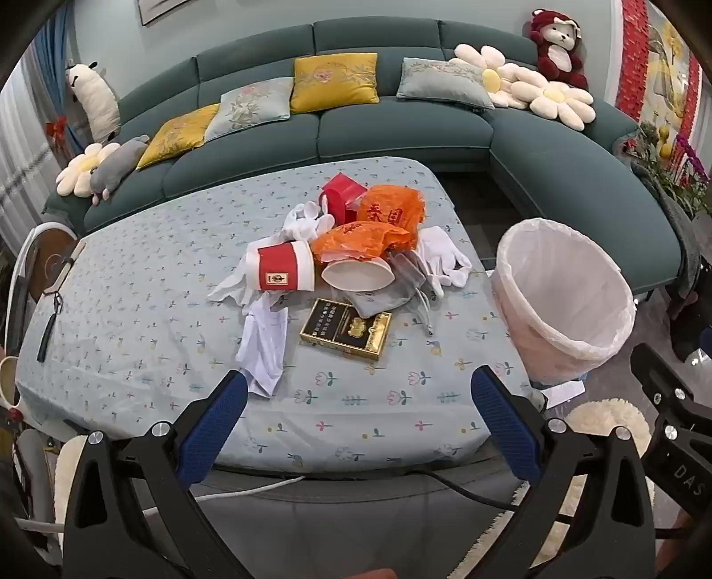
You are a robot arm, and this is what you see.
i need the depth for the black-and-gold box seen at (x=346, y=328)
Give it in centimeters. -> 30.2
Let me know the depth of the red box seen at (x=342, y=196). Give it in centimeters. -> 41.8
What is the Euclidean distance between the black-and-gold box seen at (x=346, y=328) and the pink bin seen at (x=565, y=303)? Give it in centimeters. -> 43.0
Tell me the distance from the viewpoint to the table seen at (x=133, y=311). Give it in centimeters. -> 36.1
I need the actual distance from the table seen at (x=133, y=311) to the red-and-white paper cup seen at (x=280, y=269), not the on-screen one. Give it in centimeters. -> 30.5
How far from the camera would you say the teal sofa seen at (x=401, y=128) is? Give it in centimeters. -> 88.2
